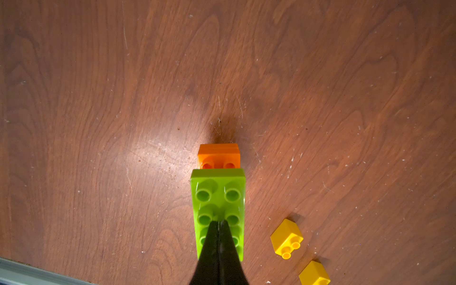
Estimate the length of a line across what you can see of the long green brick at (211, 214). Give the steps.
Real span ≈ 3.0 cm
Opposite edges: (193, 214), (244, 214)
Span in the image = 244 - 193 = 51 px
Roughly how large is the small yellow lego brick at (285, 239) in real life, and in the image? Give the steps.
Real span ≈ 3.6 cm
Opposite edges: (275, 252), (297, 226)
Span in the image = √((297 - 275)² + (252 - 226)²) = 34 px
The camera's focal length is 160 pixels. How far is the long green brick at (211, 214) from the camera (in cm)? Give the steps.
Distance from the camera = focal length · real span / span in the image = 160 · 3.0 / 51 = 9.4 cm
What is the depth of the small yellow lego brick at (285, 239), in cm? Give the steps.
Distance from the camera = focal length · real span / span in the image = 160 · 3.6 / 34 = 16.9 cm
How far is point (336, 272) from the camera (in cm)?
21.5
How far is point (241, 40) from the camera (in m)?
0.13
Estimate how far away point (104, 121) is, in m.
0.15
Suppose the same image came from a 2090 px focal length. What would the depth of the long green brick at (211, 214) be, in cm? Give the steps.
Distance from the camera = focal length · real span / span in the image = 2090 · 3.0 / 51 = 122.9 cm
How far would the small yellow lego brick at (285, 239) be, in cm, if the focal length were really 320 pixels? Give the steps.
Distance from the camera = focal length · real span / span in the image = 320 · 3.6 / 34 = 33.9 cm
